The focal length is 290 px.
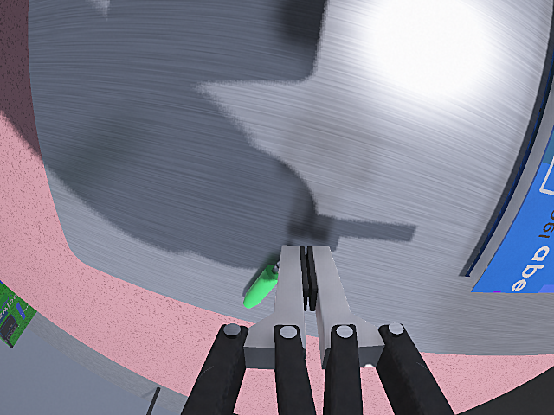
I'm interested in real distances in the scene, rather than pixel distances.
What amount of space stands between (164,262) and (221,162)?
0.076 m

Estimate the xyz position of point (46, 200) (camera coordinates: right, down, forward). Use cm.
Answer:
(-14.9, -0.5, 14.4)

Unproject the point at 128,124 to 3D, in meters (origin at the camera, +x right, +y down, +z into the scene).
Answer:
(-0.062, -0.034, 0.106)

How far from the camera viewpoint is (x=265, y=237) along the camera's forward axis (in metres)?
0.128

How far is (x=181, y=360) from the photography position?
0.237m

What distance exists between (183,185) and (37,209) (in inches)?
5.16

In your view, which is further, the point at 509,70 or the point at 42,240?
the point at 42,240

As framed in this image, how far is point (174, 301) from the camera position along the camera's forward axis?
17.5cm

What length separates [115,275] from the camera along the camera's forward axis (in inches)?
6.73

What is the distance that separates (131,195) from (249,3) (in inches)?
3.95

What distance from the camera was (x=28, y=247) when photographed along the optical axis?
0.607 ft

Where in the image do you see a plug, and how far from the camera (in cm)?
(261, 285), 13.5 cm

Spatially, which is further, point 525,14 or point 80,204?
point 80,204

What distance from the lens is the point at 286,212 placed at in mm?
118

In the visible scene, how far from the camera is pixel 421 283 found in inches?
5.13

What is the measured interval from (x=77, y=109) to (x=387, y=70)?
0.129m

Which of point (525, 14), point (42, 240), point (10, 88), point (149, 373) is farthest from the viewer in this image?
point (149, 373)

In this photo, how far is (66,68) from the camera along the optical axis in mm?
93
